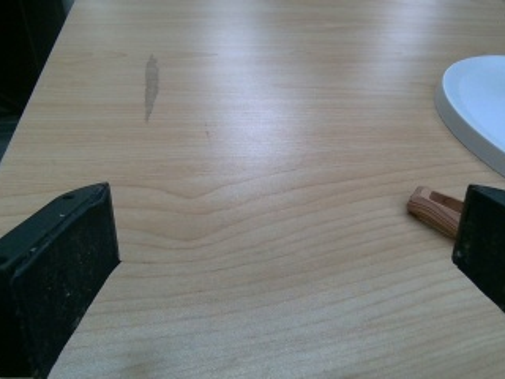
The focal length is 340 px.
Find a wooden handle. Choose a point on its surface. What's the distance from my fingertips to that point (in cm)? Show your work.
Where the fingertips would meet: pixel (280, 195), depth: about 11.2 cm
Wooden handle: pixel (436, 209), depth: about 15.9 cm
Ahead = object depth - fingertip depth = 15.9 - 11.2 = 4.7 cm
Right of the fingertips: about 7.7 cm
Down from the fingertips: about 0.7 cm
Straight-line distance = sqrt(ahead^2 + right^2 + down^2) = sqrt(4.7^2 + 7.7^2 + 0.7^2) = 9.0 cm
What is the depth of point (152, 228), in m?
0.150
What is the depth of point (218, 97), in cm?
23.3
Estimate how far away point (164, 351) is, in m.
0.114
